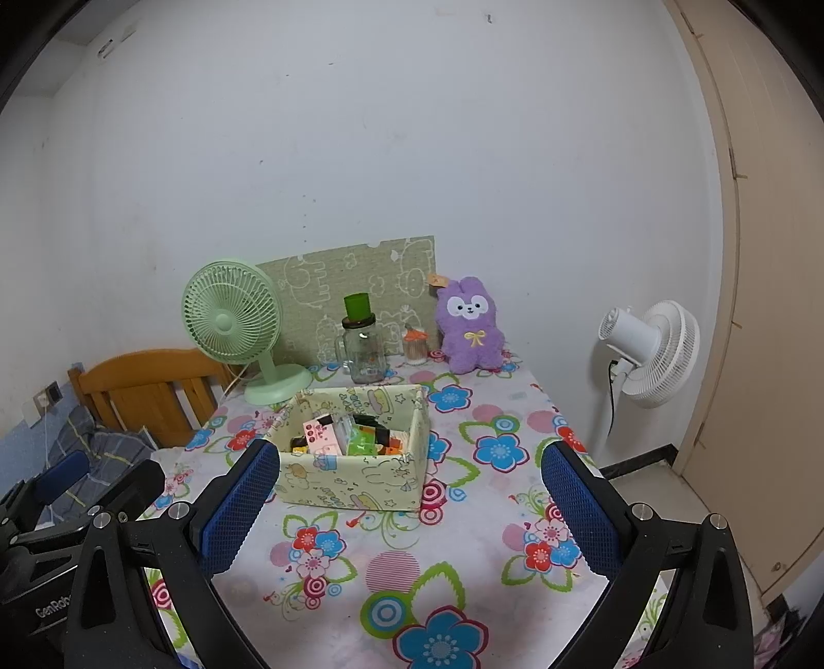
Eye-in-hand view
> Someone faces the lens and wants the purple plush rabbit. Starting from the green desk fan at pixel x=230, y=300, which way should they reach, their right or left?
left
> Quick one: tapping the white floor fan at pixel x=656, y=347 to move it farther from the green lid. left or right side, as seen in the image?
left
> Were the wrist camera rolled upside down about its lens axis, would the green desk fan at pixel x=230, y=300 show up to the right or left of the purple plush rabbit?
right
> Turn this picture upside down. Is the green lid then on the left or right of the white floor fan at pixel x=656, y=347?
right
